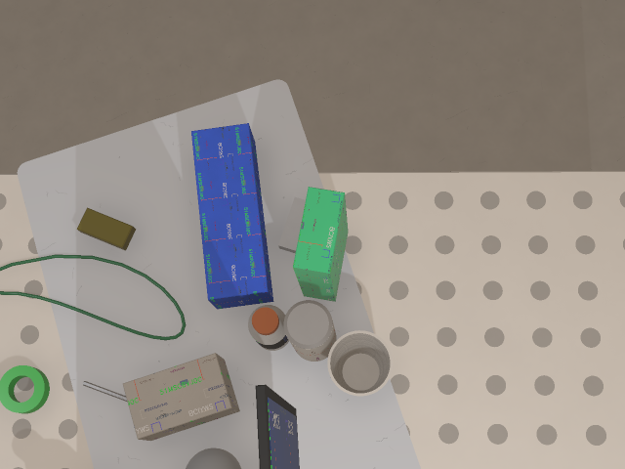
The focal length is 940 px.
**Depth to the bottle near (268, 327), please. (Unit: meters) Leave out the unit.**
1.055

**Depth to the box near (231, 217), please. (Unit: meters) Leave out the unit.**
1.114

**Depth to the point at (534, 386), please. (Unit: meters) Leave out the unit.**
1.115

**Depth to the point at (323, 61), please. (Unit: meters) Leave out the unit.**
2.206

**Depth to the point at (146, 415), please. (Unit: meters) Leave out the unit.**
1.062

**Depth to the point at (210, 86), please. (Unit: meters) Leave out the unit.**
2.207

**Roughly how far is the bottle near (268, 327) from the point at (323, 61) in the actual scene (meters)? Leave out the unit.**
1.261

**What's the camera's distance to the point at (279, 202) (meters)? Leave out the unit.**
1.186

